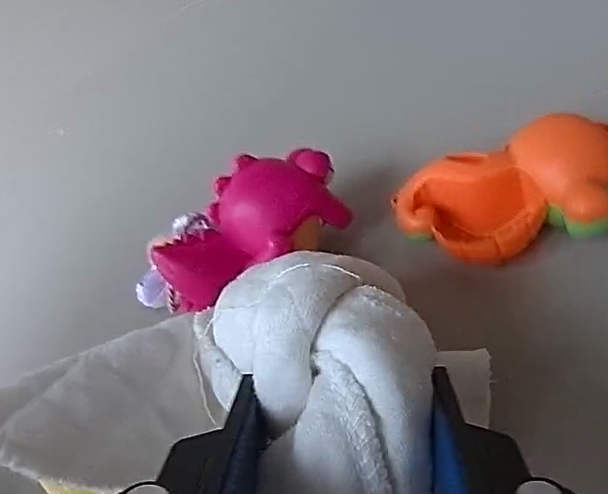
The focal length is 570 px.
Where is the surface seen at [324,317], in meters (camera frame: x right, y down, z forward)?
(0.004, 0.014, 0.113)

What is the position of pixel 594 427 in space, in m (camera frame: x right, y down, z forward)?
(0.075, 0.047, 0.129)

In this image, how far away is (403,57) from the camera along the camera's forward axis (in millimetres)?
269

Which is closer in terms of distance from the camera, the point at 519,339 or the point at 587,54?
the point at 519,339

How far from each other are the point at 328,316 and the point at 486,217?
0.077 m

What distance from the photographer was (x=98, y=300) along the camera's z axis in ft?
0.742

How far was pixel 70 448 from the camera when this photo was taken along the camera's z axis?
123mm

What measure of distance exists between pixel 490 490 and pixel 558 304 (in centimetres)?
9.3

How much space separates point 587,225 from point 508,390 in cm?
5.2

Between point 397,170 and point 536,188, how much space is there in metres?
0.067

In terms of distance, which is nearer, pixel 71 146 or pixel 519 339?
pixel 519 339

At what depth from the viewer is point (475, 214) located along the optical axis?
0.168m

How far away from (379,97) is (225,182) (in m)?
0.105

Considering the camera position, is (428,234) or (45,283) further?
(45,283)

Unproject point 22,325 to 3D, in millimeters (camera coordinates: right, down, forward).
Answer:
(-127, 35, 234)

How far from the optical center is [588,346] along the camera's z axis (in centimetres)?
14.4

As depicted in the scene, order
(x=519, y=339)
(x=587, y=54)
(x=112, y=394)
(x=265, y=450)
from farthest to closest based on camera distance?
1. (x=587, y=54)
2. (x=519, y=339)
3. (x=112, y=394)
4. (x=265, y=450)

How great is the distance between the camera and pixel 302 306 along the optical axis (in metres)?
0.114

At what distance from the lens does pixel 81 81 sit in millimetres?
391

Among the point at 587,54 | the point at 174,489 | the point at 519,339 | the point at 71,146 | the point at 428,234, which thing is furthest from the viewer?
the point at 71,146

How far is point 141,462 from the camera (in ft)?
0.409

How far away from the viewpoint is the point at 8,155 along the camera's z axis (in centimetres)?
35.5

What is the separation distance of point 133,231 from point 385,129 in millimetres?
119
